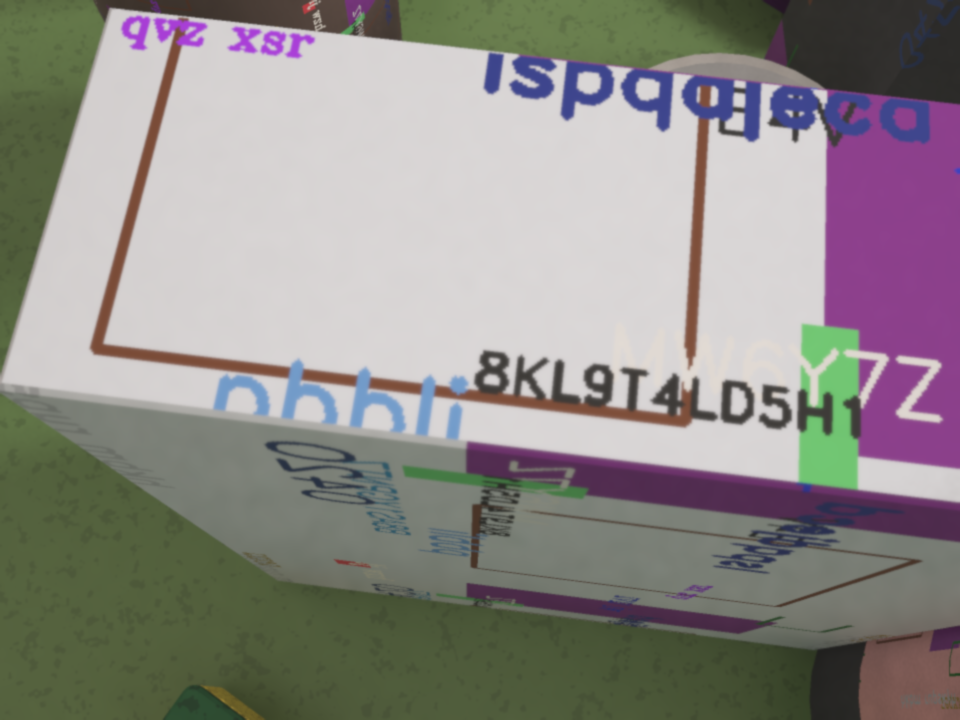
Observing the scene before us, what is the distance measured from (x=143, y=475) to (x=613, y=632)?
7.08 inches

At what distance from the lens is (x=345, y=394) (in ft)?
0.40

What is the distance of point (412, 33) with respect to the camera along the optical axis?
374mm

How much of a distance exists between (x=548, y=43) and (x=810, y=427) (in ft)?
0.92

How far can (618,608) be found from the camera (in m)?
0.26

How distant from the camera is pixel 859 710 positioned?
0.26 m

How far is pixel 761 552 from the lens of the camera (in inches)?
6.38

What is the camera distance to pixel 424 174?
133 millimetres

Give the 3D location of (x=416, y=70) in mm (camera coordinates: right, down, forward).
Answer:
(-9, -40, 138)

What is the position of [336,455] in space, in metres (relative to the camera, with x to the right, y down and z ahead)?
(-0.019, 0.013, 0.134)

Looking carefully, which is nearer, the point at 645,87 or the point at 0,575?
the point at 645,87

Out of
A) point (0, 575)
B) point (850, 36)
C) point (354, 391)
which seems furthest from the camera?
point (0, 575)

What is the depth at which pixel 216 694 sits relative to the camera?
0.28 metres

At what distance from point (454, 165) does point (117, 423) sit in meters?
0.06

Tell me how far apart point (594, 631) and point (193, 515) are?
0.483 ft

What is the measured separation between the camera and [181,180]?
0.13m

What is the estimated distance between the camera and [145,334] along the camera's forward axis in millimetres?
125

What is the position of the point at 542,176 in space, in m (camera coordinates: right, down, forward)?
(0.008, -0.024, 0.133)

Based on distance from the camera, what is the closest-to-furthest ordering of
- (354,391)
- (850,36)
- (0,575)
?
(354,391), (850,36), (0,575)

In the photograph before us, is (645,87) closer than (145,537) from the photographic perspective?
Yes

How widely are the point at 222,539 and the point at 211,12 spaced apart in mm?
117

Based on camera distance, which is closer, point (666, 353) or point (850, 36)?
point (666, 353)

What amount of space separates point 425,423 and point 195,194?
0.04 meters
